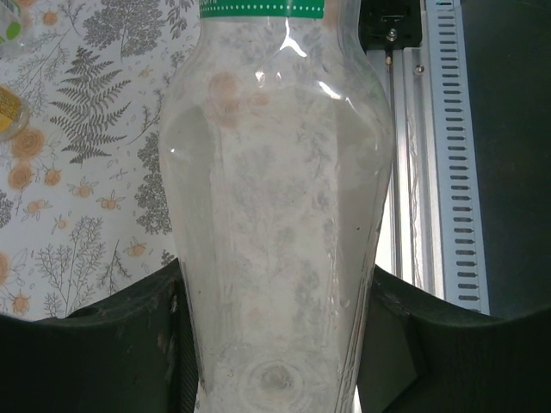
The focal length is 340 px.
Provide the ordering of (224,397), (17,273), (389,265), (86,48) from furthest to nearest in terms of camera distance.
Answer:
1. (86,48)
2. (17,273)
3. (389,265)
4. (224,397)

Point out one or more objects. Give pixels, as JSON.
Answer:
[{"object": "clear bottle", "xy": [275, 172]}]

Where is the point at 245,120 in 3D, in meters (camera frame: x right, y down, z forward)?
(-0.006, -0.019, 0.074)

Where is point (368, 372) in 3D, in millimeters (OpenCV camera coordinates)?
(28, 48, 97)

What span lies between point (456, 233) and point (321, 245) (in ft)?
1.013

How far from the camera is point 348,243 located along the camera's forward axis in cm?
8.2

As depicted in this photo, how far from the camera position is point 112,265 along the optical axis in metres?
0.352

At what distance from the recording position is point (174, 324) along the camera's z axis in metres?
0.091

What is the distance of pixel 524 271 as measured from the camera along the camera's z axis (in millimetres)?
324

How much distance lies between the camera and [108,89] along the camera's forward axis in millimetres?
403

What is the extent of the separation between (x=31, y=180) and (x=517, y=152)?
535mm

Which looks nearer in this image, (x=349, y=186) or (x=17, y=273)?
(x=349, y=186)

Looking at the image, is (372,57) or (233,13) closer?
(233,13)

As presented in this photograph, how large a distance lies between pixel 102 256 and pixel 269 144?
1.112 feet

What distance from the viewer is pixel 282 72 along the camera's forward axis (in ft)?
0.240

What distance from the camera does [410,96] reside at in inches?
14.75

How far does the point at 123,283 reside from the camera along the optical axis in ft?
1.136
